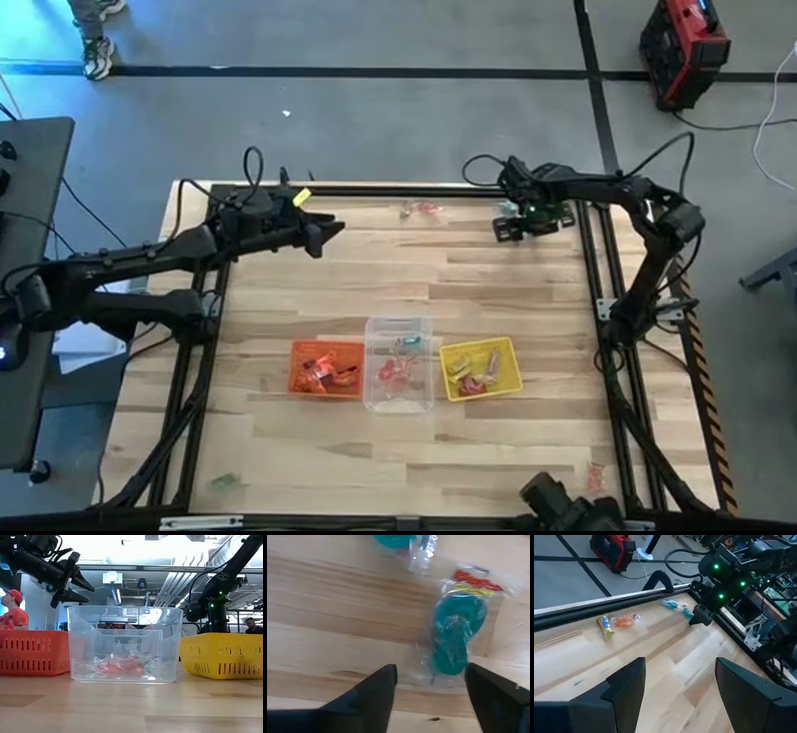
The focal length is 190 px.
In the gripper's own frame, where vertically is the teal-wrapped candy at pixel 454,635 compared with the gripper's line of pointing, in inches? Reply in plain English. Target offset 0.9 in up.
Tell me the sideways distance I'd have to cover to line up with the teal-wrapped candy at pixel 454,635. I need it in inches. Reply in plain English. About 0.4 in right, I think.
